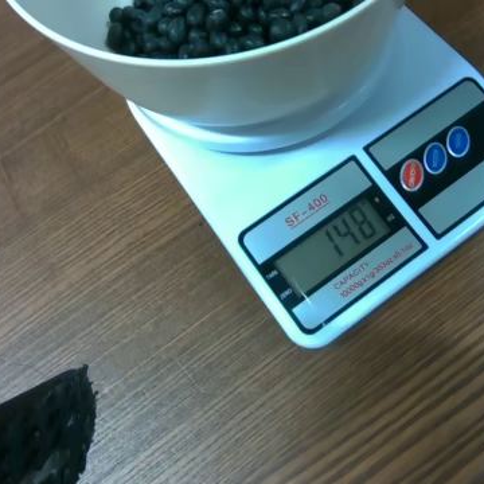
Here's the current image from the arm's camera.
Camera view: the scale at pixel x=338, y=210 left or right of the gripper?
right
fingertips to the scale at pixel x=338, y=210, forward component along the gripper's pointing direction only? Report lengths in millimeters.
~116mm
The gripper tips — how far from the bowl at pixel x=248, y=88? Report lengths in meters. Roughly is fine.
~0.10m
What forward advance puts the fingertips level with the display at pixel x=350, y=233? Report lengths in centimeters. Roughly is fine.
~11cm
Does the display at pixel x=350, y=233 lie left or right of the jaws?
right
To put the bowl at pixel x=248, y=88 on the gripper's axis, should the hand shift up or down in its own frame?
up
